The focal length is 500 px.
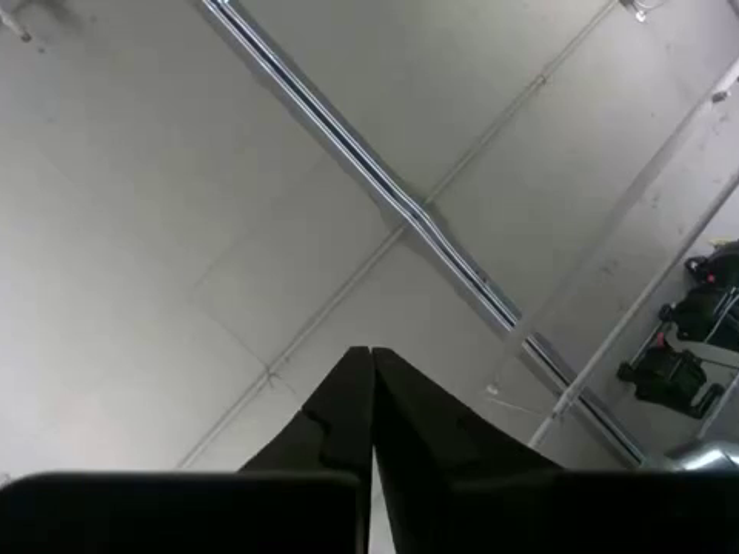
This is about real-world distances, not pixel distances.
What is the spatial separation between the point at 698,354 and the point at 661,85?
0.57 meters

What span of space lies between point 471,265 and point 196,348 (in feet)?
1.67

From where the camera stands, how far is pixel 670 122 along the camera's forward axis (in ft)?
3.58

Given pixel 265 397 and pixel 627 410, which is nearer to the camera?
pixel 265 397

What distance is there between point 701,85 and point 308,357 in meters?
1.01

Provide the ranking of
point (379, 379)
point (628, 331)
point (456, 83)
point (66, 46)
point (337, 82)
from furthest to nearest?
1. point (628, 331)
2. point (456, 83)
3. point (337, 82)
4. point (66, 46)
5. point (379, 379)

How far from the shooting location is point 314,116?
31.99 inches

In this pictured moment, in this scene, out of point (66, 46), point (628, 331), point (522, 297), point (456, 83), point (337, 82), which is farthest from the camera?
point (628, 331)

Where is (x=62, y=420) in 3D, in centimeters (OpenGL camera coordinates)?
(-44.1, -20.7, -68.2)

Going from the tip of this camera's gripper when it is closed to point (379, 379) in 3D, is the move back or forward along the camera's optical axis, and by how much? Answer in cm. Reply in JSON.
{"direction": "back", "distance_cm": 2.1}

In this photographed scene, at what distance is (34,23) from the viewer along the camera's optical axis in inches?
26.10

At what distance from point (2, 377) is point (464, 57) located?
907 millimetres

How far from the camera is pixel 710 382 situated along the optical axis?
1.09 metres

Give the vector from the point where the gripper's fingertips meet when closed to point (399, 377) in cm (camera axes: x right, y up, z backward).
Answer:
(0.4, 0.1, 2.1)

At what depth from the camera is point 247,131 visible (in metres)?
0.78

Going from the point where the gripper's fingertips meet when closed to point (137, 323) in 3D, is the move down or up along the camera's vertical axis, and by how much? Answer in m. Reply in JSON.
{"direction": "down", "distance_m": 0.051}

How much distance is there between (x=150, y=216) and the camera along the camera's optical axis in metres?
0.73

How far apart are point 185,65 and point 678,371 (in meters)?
1.10

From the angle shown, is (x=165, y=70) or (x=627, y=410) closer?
(x=165, y=70)

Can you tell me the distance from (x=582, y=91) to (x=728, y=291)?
0.51m

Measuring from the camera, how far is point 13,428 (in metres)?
0.66

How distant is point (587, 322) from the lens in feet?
3.39

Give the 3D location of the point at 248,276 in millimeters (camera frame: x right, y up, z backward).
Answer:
(-193, 1, -786)

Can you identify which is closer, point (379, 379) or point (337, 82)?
point (379, 379)

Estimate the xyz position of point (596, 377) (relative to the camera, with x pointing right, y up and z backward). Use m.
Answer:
(0.460, -0.206, -1.062)

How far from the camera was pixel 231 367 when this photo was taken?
0.78 metres

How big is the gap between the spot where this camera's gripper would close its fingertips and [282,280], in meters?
0.71
